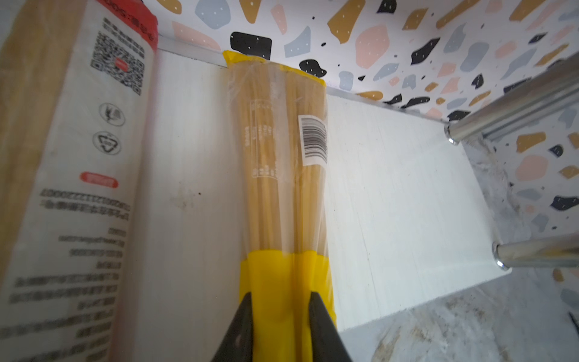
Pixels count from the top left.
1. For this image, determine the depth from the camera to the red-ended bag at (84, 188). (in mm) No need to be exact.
Maybe 85 millimetres.
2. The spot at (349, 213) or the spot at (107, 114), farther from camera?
The more distant is the spot at (349, 213).
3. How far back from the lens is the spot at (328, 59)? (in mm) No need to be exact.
Looks like 314 millimetres.
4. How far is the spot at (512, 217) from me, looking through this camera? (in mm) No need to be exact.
It's roughly 439 millimetres from the lens.
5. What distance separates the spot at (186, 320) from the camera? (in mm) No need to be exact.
107 millimetres or so.
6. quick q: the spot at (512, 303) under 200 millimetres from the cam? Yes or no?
No
